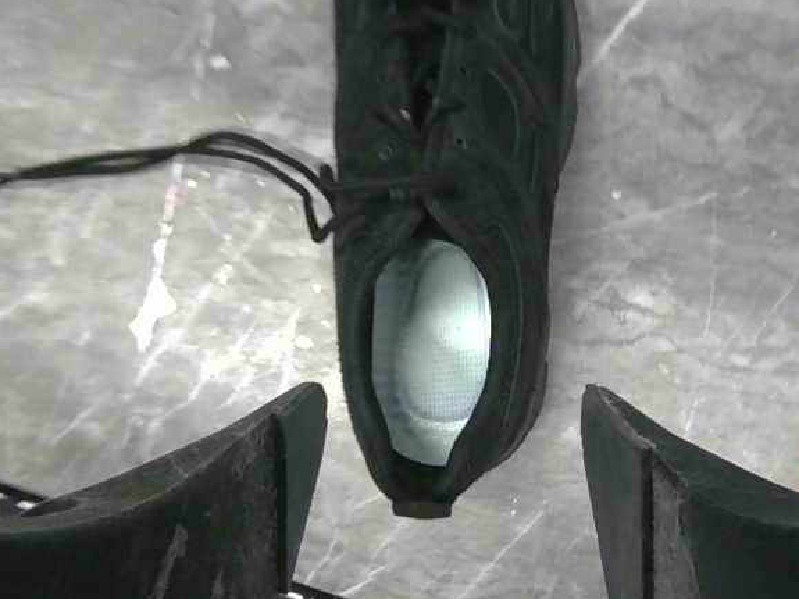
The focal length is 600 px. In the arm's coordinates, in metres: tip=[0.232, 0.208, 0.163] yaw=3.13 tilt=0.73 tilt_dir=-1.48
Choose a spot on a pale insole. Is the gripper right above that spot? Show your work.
Pale insole: pixel (430, 330)
Going straight down, the gripper lands at: (480, 344)
Gap right in the image: about -0.019 m
Gap up in the image: about 0.005 m
Image right, in the arm's axes = (cos(yaw), sin(yaw)) = (cos(3.13), sin(3.13)) = (-1.000, 0.012)
Image up, in the arm's axes = (-sin(yaw), cos(yaw)) = (-0.012, -1.000)
Move = gap right * image right + gap up * image up = -0.019 * (-1.000, 0.012) + 0.005 * (-0.012, -1.000) = (0.019, -0.005) m
Goal = tip + move = (0.232, 0.208) + (0.019, -0.005) = (0.251, 0.203) m
Length of the move = sqrt(0.019^2 + (-0.005)^2) = 0.01965 m
Lined up (within 0.02 m)? 0.01965 < 0.02, so yes
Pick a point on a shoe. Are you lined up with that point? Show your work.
Shoe: pixel (459, 61)
Going straight down, the gripper lands at: (480, 344)
Gap right in the image: about -0.007 m
Gap up in the image: about 0.099 m
Image right, in the arm's axes = (cos(yaw), sin(yaw)) = (cos(3.13), sin(3.13)) = (-1.000, 0.012)
Image up, in the arm's axes = (-sin(yaw), cos(yaw)) = (-0.012, -1.000)
Move = gap right * image right + gap up * image up = -0.007 * (-1.000, 0.012) + 0.099 * (-0.012, -1.000) = (0.006, -0.099) m
Goal = tip + move = (0.232, 0.208) + (0.006, -0.099) = (0.238, 0.109) m
Length of the move = sqrt(0.006^2 + (-0.099)^2) = 0.099 m
Lined up (within 0.02 m)? 0.099 >= 0.02, so no
